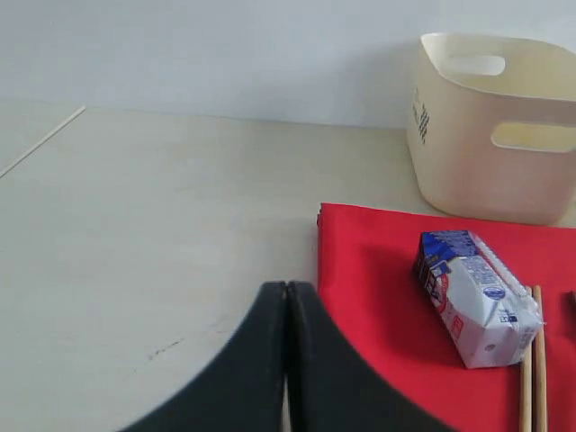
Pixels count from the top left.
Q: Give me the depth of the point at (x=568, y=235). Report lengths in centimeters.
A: 43.9
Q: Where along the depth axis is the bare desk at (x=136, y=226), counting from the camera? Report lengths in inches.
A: 17.8
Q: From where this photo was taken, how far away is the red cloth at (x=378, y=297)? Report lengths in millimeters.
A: 368
